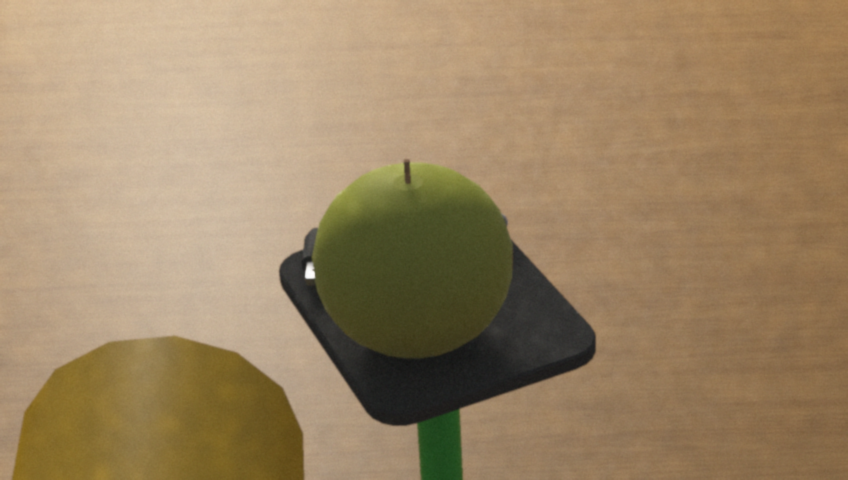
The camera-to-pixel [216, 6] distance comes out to one hundred forty-two centimetres.
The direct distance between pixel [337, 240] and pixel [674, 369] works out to thirty-nine centimetres.
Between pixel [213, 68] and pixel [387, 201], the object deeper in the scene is pixel [213, 68].
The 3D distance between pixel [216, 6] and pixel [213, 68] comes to eleven centimetres.
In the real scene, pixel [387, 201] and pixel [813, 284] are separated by forty-eight centimetres, point to point.
